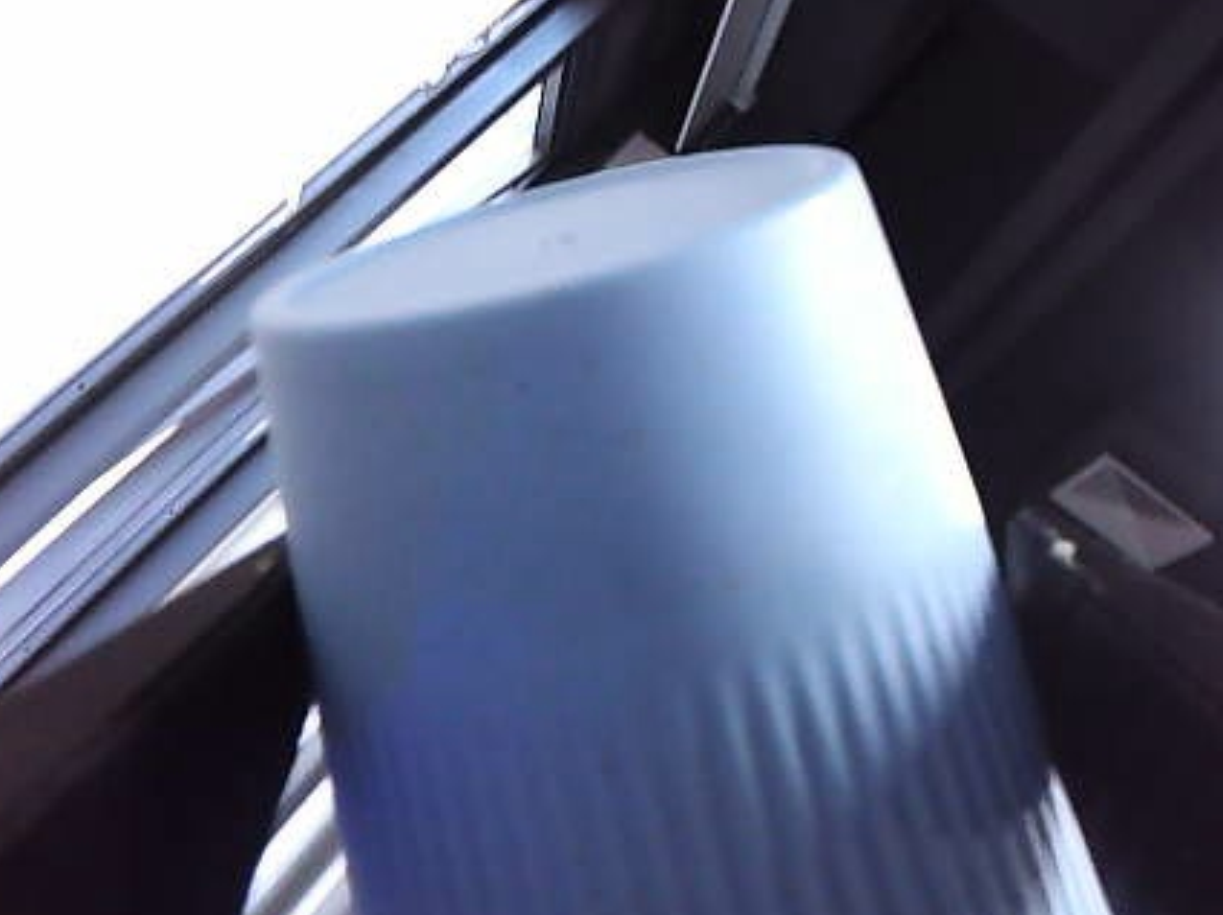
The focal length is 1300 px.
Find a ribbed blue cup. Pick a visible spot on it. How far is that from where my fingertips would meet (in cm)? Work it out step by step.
Where the fingertips would meet: at (668, 555), depth ≈ 13.3 cm
Ribbed blue cup: at (677, 709), depth ≈ 9.0 cm
Ahead = object depth - fingertip depth = 9.0 - 13.3 = -4.3 cm
Right of the fingertips ≈ 0.1 cm
Down from the fingertips ≈ 0.2 cm
Straight-line distance = √(ahead² + right² + down²) = √((-4.3)² + 0.1² + 0.2²) = 4.3 cm
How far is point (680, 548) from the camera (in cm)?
9.0
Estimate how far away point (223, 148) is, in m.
1.238
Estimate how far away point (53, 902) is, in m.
0.078
